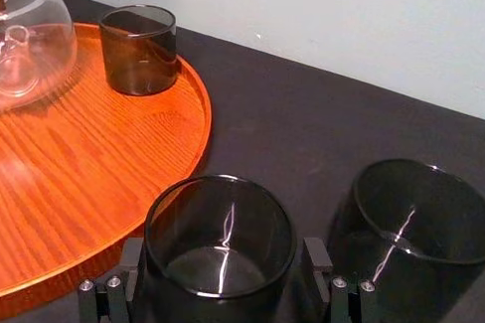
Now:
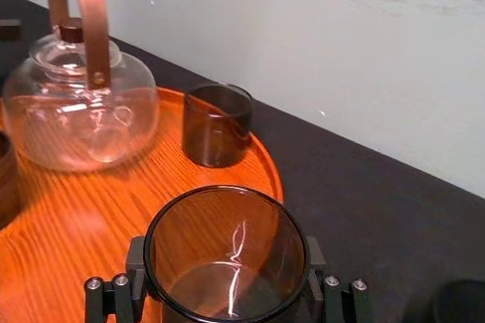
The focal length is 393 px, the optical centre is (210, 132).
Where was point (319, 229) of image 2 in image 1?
[252, 143]
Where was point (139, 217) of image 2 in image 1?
[59, 152]
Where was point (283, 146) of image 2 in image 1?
[217, 71]
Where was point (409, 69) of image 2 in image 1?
out of view
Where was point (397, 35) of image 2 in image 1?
out of view
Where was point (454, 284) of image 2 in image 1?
[376, 165]
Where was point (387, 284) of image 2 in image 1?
[320, 187]
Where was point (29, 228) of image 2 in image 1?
out of view
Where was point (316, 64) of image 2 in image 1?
out of view
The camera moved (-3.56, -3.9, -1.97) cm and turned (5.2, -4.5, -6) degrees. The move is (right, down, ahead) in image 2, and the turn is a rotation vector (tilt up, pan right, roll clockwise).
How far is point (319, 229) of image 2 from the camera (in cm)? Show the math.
Match in image 1: (252, 143)
Lens distortion: small
Without the rotation = (252, 143) rotated by (-5.2, 4.5, 6) degrees = (281, 185)
Parallax in y = 185 - 229 = -44 px
Pixels from centre = 185 - 132 = 53 px
Depth = (focal length * move down - pixels from centre * move ahead) / parallax = (393 * (-3.9) - 53 * (-1.97)) / (-44) = (-1532.7 - (-104.41)) / (-44) = -1428.29 / (-44) = 32.5 cm
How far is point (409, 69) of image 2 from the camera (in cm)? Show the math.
Match in image 1: out of view, so can't triangulate
Estimated depth: about 38.6 cm
